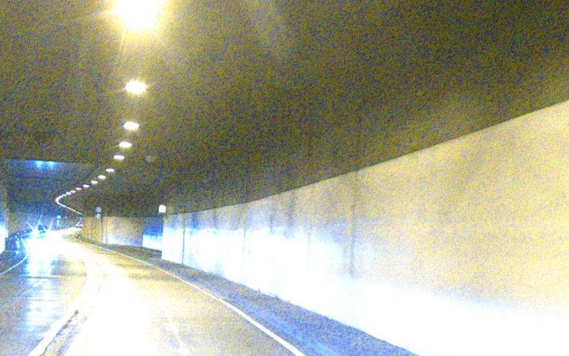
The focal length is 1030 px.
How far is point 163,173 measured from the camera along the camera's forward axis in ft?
203

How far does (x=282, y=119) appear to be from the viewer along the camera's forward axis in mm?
27321

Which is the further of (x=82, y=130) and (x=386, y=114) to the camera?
(x=82, y=130)

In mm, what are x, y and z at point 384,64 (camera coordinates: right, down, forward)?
(1579, -1713, 16636)

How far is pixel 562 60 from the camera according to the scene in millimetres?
9576

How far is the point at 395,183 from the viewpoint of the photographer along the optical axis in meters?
15.7

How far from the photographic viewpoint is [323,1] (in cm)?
1556

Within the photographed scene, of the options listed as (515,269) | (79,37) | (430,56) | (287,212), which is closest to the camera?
(515,269)

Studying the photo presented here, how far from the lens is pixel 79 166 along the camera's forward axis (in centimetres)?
5837

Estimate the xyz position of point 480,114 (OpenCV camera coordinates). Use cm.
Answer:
(220, -68, 1188)

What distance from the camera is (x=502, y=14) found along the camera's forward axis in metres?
11.3

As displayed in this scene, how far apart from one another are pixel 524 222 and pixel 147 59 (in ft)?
38.5

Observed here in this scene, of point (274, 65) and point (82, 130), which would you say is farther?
point (82, 130)

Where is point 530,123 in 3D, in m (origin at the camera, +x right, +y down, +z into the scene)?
(2.37, -0.50, 10.23)

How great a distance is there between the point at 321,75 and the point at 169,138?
16.7m

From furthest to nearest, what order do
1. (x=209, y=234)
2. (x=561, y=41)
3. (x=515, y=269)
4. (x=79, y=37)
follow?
(x=209, y=234) > (x=79, y=37) > (x=515, y=269) > (x=561, y=41)

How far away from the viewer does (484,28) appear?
1181cm

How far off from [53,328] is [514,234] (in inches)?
359

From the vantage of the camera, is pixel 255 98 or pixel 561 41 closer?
pixel 561 41

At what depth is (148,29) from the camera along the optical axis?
17400 mm

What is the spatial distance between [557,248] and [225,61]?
12.4 meters

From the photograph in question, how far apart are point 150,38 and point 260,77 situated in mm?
5129

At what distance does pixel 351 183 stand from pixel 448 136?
5.88 meters
